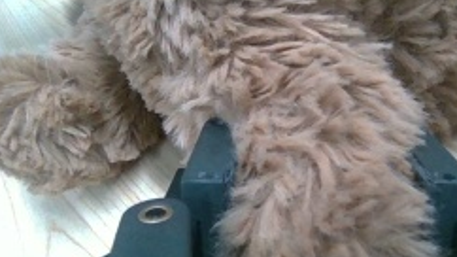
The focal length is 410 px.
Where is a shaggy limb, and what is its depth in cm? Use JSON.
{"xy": [63, 123], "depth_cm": 13.0}
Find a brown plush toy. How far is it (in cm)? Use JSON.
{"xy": [312, 17], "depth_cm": 8.4}
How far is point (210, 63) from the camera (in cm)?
8.5
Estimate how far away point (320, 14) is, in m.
0.086
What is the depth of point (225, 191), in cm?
7.2
